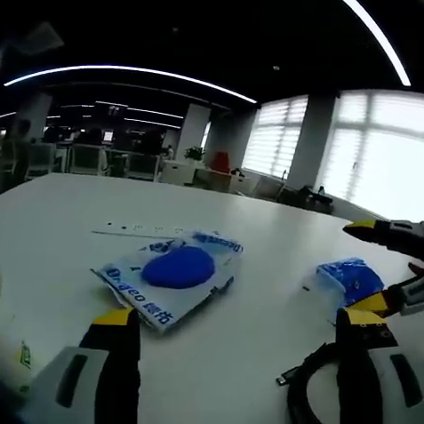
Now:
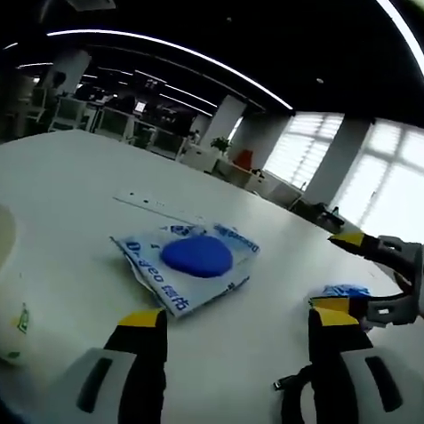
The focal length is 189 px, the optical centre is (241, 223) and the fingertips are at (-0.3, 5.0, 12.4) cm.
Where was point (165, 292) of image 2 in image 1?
[147, 309]
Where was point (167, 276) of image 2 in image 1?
[149, 294]
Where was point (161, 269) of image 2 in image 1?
[142, 289]
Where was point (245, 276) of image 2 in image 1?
[229, 277]
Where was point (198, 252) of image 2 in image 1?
[179, 265]
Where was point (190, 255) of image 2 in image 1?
[171, 269]
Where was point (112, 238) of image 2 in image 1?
[92, 270]
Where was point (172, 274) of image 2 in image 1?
[153, 291]
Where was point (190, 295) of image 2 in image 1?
[173, 308]
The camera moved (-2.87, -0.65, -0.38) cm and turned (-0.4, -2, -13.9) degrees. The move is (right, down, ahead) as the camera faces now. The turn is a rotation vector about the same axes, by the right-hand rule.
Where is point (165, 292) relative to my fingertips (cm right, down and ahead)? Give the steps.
Same point in image 1: (147, 309)
Lens distortion: too large to triangulate
Estimated depth ≈ 15.5 cm
Right of the camera ≈ -7.0 cm
Down from the camera ≈ 6.2 cm
Offset = (right, down, depth) - fingertips = (-7.0, 6.2, 15.5) - (-0.3, 5.0, 12.4) = (-6.7, 1.2, 3.1) cm
Would closing now pinch that exact spot? no
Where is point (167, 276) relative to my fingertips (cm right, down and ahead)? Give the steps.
Same point in image 1: (149, 294)
Lens distortion: too large to triangulate
Estimated depth ≈ 17.5 cm
Right of the camera ≈ -7.5 cm
Down from the camera ≈ 5.3 cm
Offset = (right, down, depth) - fingertips = (-7.5, 5.3, 17.5) - (-0.3, 5.0, 12.4) = (-7.2, 0.3, 5.1) cm
Would closing now pinch that exact spot? no
